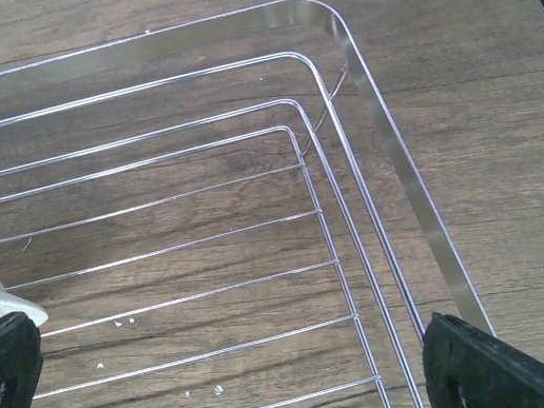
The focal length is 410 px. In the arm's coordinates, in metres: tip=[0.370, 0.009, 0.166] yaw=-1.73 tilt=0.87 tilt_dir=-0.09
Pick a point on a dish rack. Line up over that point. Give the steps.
Dish rack: at (385, 139)
Spot straight below the gripper: (252, 363)
Offset right in the image ≈ 0.058 m
Offset up in the image ≈ 0.079 m
Image right, in the arm's axes = (cos(yaw), sin(yaw)) = (cos(-1.73), sin(-1.73)) = (-0.159, -0.987)
Image up, in the arm's axes = (-sin(yaw), cos(yaw)) = (0.987, -0.159)
Move = offset right × image right + offset up × image up = 0.058 × (-0.159, -0.987) + 0.079 × (0.987, -0.159) = (0.069, -0.070) m
Goal = tip + move = (0.370, 0.009) + (0.069, -0.070) = (0.439, -0.061) m
Length of the move = √(0.069² + (-0.070)²) = 0.098 m
Lined up before moving (within 0.02 m)? 0.098 ≥ 0.02, so no
